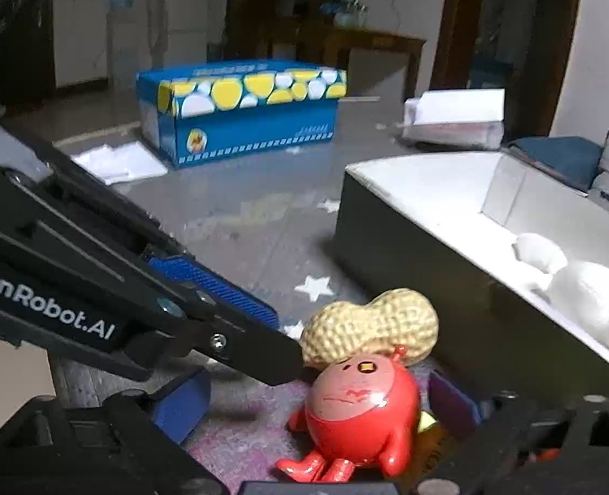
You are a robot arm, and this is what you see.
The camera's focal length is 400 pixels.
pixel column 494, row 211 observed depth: 0.37m.
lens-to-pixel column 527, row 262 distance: 0.29m.
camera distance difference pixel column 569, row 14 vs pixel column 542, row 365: 1.32m.
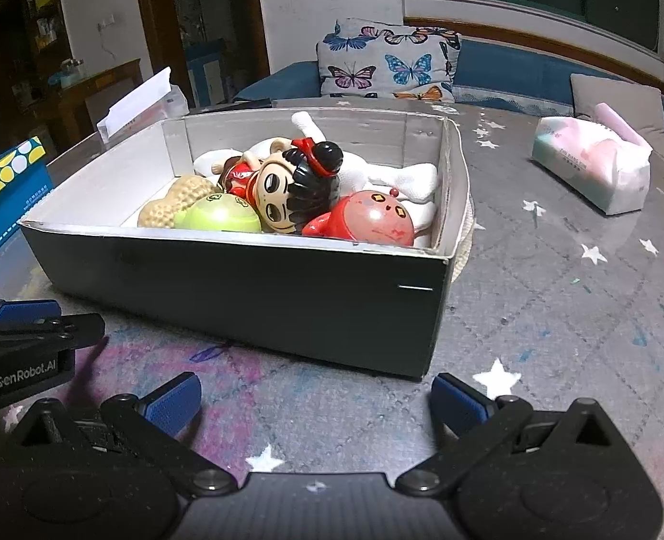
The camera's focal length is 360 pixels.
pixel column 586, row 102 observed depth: 1.32m.
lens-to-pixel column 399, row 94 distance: 1.41m.
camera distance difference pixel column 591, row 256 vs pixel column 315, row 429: 0.08m.
